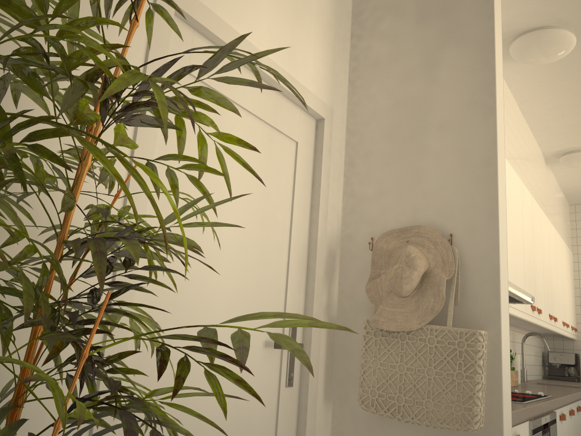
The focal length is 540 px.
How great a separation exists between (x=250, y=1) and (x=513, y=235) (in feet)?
7.90

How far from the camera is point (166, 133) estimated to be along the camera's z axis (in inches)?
31.8

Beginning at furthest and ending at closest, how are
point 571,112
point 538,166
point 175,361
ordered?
point 538,166 → point 571,112 → point 175,361

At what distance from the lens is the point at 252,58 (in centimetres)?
76

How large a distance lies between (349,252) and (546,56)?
188 centimetres

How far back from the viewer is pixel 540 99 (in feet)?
12.6

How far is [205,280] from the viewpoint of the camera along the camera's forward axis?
1.56m

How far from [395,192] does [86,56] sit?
1614mm

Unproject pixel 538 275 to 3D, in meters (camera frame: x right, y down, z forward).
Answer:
(1.87, 0.44, 4.13)

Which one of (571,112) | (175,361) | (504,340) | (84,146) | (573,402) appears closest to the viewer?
(84,146)

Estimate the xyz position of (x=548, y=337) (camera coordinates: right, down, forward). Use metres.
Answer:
(2.90, 1.34, 6.16)

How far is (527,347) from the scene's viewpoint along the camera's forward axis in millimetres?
5318

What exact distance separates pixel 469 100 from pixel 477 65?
140 millimetres

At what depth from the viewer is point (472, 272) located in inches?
73.9

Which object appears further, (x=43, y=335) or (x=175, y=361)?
(x=175, y=361)

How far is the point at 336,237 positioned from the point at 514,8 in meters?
1.70

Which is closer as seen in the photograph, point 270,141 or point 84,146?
point 84,146

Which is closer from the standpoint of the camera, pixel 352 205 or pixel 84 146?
pixel 84 146

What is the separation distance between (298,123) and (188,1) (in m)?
0.67

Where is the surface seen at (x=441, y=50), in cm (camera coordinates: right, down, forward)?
(59, -66, 213)

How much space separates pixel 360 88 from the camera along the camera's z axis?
2298 millimetres

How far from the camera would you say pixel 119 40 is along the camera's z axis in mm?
1299

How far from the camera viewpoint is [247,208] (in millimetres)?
1744
